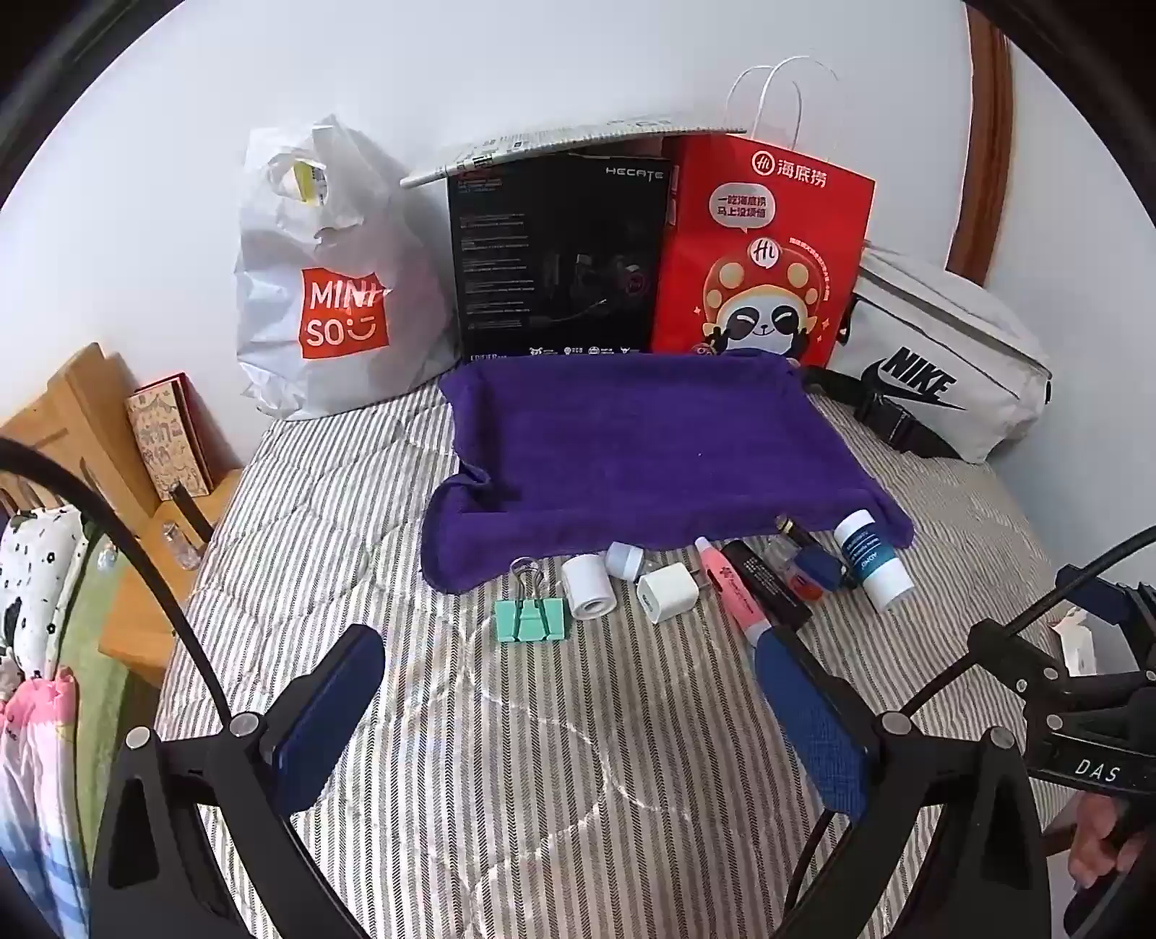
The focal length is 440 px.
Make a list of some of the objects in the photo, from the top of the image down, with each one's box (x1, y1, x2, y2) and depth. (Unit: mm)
white plastic bag: [236, 116, 454, 419]; 320 mm
red paper bag: [651, 134, 874, 365]; 367 mm
black box: [447, 153, 671, 358]; 384 mm
purple towel: [421, 350, 913, 593]; 369 mm
white plastic cap: [834, 510, 874, 548]; 286 mm
white blue bottle: [834, 510, 914, 613]; 266 mm
pink highlighter: [694, 537, 771, 647]; 270 mm
white plastic cap: [605, 542, 644, 582]; 279 mm
white tape roll: [561, 554, 617, 620]; 259 mm
green binder clip: [494, 558, 565, 642]; 259 mm
white plastic cap: [863, 558, 915, 613]; 252 mm
white tape roll: [637, 563, 699, 624]; 259 mm

